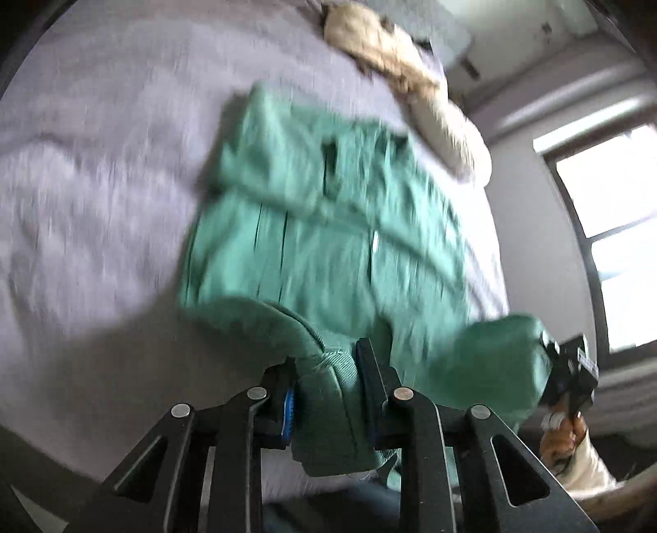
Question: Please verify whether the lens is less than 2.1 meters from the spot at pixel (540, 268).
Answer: Yes.

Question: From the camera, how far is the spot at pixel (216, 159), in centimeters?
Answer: Roughly 26.7 centimeters.

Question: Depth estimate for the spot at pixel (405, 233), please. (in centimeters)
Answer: It's roughly 39.1 centimeters from the lens.

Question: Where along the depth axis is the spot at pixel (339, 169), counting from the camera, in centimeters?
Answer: 34.9 centimeters or so.

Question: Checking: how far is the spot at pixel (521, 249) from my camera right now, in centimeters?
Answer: That's 127.8 centimeters.

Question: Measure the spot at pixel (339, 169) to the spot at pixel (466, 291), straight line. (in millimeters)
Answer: I get 401 millimeters.

